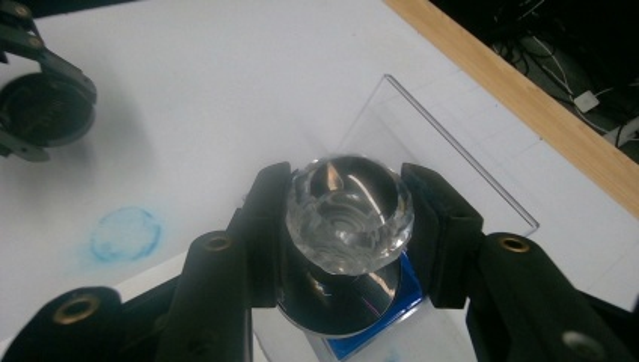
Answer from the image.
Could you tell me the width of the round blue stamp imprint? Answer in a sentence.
It measures about 49 millimetres.

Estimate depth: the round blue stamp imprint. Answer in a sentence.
I'd estimate 246 millimetres.

